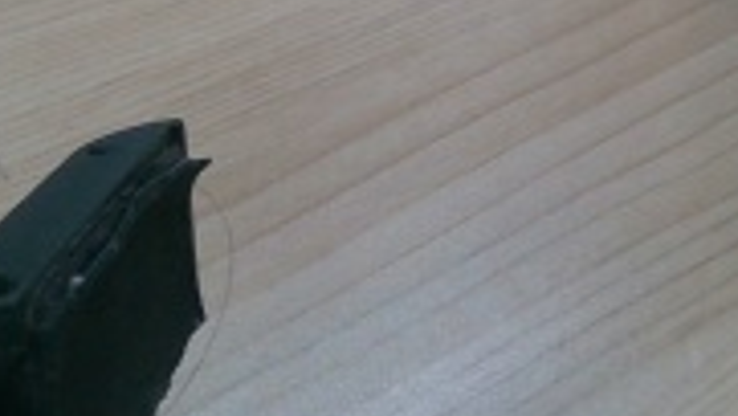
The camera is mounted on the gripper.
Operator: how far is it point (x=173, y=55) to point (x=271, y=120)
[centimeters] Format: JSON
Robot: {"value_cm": 3.2}
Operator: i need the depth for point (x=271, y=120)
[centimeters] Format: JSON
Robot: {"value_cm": 20.6}
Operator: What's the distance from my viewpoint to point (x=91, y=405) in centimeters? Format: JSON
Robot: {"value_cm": 7.9}
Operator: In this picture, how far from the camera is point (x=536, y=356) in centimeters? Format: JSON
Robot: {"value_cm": 17.8}
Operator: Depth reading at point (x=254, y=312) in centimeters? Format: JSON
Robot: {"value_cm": 18.5}
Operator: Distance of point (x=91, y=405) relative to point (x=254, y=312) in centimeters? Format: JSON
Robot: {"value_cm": 10.6}
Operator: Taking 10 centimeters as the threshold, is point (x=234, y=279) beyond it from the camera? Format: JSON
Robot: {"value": true}
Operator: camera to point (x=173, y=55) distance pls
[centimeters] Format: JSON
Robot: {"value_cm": 21.6}
